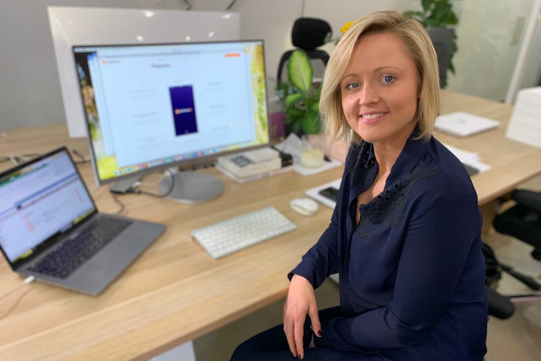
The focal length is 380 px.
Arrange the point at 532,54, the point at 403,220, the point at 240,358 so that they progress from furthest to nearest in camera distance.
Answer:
the point at 532,54 → the point at 240,358 → the point at 403,220

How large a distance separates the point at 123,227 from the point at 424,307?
2.63ft

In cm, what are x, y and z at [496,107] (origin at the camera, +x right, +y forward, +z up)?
(141, 233, 46)

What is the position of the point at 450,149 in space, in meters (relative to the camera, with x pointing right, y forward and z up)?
(0.79, 1.64, 0.14)

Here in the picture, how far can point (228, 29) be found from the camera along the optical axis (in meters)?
1.51

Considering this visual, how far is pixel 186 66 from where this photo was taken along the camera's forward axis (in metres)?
1.16

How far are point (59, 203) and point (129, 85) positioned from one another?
0.38 metres

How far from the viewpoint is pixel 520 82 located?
397 cm

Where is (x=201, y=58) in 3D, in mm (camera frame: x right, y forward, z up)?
(-216, 1180, 385)

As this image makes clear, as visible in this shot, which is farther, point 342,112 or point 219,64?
point 219,64

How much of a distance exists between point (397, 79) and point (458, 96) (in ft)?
7.23

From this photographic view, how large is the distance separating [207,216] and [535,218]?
1372 millimetres

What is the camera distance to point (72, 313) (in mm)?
804

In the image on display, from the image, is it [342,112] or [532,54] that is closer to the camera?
[342,112]

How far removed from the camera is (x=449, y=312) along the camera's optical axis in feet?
2.54

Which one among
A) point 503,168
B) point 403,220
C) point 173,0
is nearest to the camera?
point 403,220

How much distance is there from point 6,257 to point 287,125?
1.18 metres

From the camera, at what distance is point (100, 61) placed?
103 centimetres

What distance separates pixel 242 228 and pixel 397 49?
638 mm

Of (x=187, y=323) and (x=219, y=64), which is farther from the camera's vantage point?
(x=219, y=64)

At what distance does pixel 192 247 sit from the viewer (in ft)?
3.37

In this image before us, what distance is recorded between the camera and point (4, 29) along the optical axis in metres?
2.12

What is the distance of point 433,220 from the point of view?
0.67 metres
